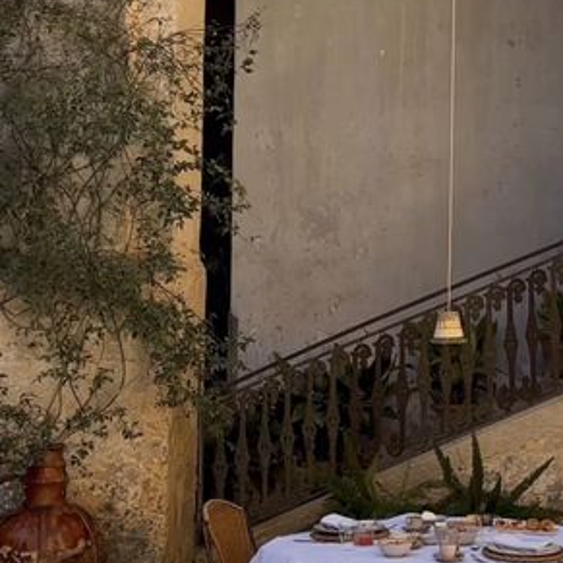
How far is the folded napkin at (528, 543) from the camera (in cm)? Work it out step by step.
Edges: (482, 545), (562, 547)
Actual size ≈ 32.6 cm
Apparent size = √((562 − 482)² + (547 − 545)²) = 80 px
Focal length ≈ 1610 px
Distance = focal length × actual size / apparent size = 1610 × 32.6 / 80 = 656.1 cm
